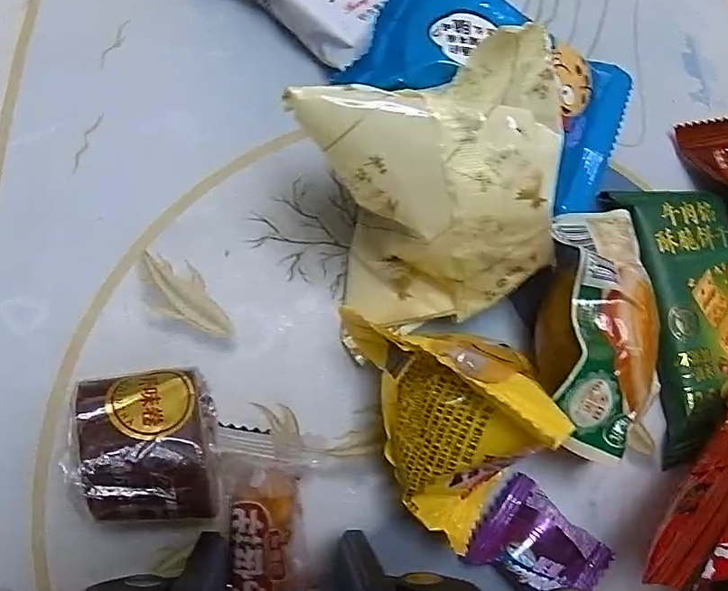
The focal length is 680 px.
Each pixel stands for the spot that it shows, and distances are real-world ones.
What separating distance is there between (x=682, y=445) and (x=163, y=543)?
0.15 metres

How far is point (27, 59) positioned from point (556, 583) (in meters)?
0.22

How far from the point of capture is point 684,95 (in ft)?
0.78

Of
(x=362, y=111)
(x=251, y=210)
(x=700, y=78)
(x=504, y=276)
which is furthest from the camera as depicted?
(x=700, y=78)

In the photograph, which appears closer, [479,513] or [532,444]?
[532,444]

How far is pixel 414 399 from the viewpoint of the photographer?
0.16m

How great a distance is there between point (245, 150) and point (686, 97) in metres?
0.17

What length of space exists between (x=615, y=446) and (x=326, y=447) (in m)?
0.08

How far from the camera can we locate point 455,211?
146 mm

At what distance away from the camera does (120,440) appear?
13.8 centimetres

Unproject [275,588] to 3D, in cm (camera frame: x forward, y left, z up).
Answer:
(14.7, 2.0, -6.8)

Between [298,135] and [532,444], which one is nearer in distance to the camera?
[532,444]

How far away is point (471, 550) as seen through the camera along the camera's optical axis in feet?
0.55

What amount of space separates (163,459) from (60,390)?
43 millimetres

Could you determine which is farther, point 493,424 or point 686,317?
point 686,317

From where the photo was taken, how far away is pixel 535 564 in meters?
0.17

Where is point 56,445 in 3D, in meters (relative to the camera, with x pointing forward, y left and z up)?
(0.157, 0.078, -0.037)

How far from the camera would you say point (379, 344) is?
0.17m

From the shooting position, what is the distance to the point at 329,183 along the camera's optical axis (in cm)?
19.3

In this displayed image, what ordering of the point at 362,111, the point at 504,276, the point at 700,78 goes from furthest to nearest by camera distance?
the point at 700,78, the point at 504,276, the point at 362,111

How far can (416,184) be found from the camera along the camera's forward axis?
0.14 m

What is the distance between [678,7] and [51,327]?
0.895ft

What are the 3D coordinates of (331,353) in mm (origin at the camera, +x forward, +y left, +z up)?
(180, 8, -15)
